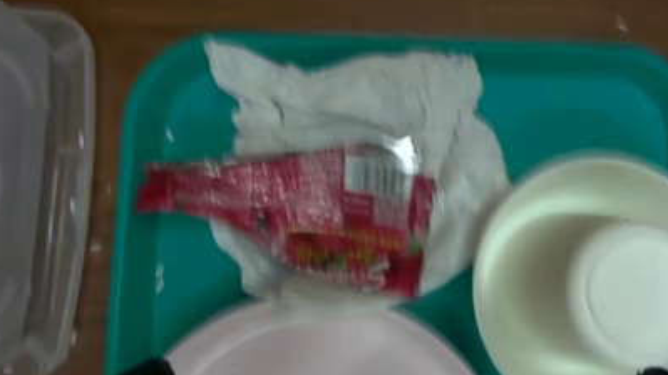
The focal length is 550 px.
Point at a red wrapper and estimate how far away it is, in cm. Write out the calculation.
Location: (328, 205)
Endpoints: (181, 164), (426, 234)
Size in the image = sqrt((426 - 181)**2 + (234 - 164)**2) = 255 px
True size ~ 11.9 cm
Depth = focal length * true size / size in the image = 550 * 11.9 / 255 = 25.7 cm
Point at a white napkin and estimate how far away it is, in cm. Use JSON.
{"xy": [377, 97], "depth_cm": 26.7}
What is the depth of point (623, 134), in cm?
29.9
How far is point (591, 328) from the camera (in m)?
0.202
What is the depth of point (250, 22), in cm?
29.9
